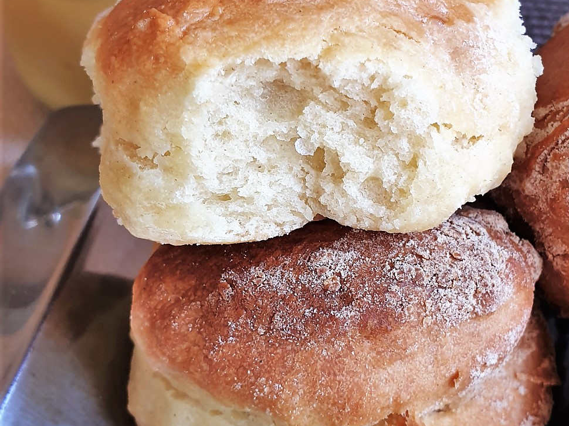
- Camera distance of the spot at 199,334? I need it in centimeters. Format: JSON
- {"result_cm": 16.1}
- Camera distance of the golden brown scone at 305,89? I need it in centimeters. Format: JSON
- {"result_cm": 15.1}
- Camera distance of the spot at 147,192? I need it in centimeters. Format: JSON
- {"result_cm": 15.1}
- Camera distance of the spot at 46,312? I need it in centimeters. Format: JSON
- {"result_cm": 19.0}
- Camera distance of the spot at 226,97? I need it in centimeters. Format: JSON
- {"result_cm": 14.8}
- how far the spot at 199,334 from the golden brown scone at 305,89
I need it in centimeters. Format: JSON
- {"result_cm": 4.4}
